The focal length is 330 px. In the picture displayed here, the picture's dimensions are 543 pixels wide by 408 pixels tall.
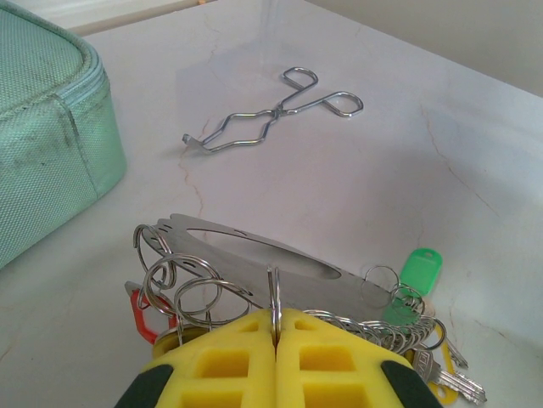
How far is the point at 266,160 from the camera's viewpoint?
0.991 ft

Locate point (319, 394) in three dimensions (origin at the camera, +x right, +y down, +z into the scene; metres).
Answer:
(0.008, 0.034, 0.059)

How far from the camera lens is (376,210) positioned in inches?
11.14

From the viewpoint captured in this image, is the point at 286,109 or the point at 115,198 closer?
the point at 115,198

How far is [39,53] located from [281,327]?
21.3cm

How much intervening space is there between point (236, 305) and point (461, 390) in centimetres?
14.2

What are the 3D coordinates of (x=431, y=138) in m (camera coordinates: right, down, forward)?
(0.178, -0.072, 0.371)

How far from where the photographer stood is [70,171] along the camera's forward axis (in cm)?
20.5

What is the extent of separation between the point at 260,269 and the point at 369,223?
4.03 inches

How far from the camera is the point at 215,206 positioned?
0.258 m

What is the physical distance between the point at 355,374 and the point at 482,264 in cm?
25.1

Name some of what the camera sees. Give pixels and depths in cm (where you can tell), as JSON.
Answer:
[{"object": "green tag", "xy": [422, 268], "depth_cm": 24.9}, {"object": "red tag", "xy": [140, 310], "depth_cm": 19.3}, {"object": "keyring", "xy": [275, 299]}, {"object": "key", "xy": [450, 382], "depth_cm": 19.3}]

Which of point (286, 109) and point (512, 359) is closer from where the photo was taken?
point (512, 359)

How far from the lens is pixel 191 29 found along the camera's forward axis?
1.497 ft

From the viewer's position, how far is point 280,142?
32.3 cm

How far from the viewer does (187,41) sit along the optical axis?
1.415ft

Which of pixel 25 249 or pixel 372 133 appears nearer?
pixel 25 249

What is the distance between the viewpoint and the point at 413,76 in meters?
0.469
